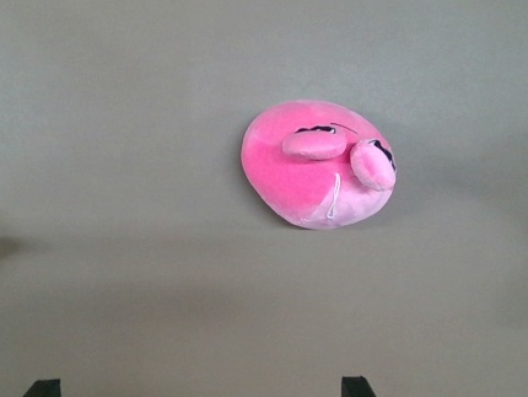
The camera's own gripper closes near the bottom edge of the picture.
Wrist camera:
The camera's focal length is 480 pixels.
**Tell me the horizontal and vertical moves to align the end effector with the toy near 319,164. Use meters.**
right 0.106 m and up 0.070 m

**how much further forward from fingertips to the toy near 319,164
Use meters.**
0.356 m

